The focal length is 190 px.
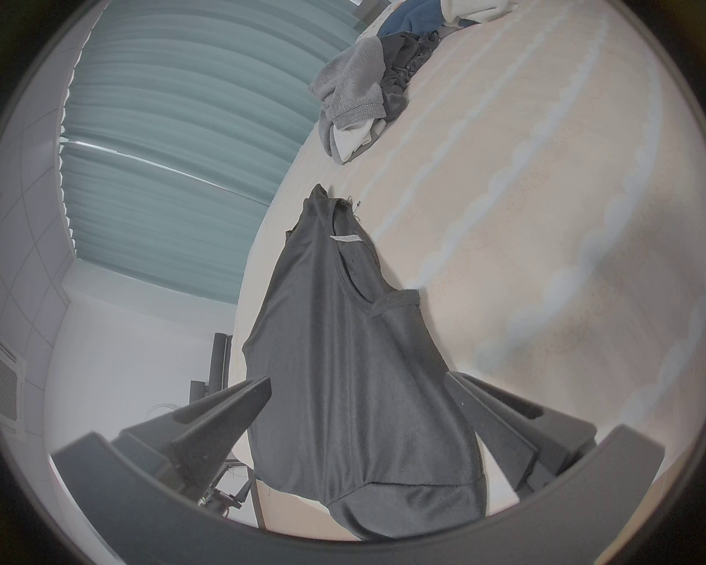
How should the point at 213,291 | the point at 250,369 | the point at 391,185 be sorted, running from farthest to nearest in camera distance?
the point at 213,291, the point at 250,369, the point at 391,185

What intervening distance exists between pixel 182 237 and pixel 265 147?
1232mm

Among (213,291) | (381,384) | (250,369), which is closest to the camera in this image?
(381,384)

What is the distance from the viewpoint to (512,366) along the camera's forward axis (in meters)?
0.079

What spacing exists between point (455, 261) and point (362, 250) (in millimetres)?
103

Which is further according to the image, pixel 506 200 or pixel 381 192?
pixel 381 192

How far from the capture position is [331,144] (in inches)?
12.96

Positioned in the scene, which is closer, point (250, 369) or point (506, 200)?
point (506, 200)

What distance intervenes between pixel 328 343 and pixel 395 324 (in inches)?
3.94

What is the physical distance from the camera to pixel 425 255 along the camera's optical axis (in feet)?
0.482

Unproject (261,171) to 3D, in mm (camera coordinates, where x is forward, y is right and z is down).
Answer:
(1298, -722, -889)

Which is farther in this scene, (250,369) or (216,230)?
(216,230)

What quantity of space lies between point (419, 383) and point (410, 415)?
0.081 ft

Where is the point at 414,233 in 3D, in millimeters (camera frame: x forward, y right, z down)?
(160, 55, -44)

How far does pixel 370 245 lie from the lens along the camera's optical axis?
0.662 ft

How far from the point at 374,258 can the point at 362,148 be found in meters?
0.217

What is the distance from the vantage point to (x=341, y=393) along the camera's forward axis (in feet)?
0.571

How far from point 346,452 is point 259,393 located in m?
0.132

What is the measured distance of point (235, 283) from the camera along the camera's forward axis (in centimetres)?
217.4

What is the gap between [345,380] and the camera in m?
0.175

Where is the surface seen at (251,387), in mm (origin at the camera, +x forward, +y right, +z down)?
(75, -47, 48)

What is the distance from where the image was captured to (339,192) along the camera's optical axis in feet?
1.012

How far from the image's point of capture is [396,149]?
21.1 centimetres
